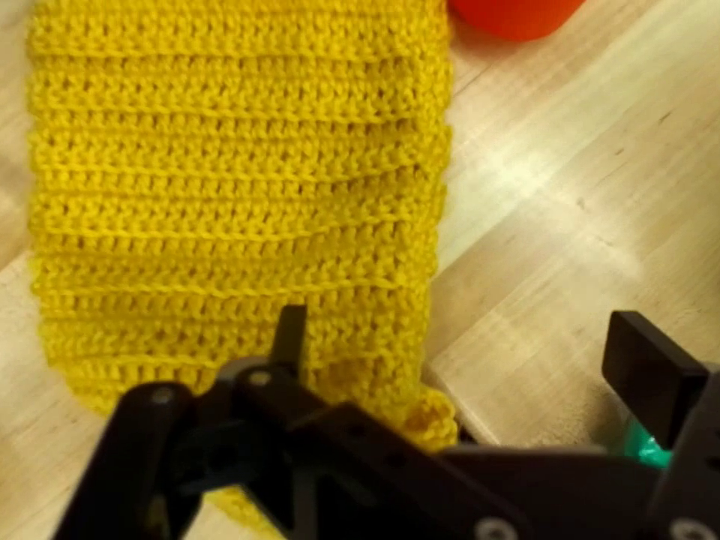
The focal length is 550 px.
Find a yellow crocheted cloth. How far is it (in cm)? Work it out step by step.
Position in the image: (240, 136)
Endpoints: (30, 227), (436, 222)
Size in the image = √((436 - 30)² + (227 - 222)²) = 406 px
Real size ≈ 15.9 cm
Distance = focal length × real size / size in the image = 550 × 15.9 / 406 = 21.5 cm
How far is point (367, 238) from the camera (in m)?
0.209
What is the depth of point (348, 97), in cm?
21.7
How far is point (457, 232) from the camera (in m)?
0.237
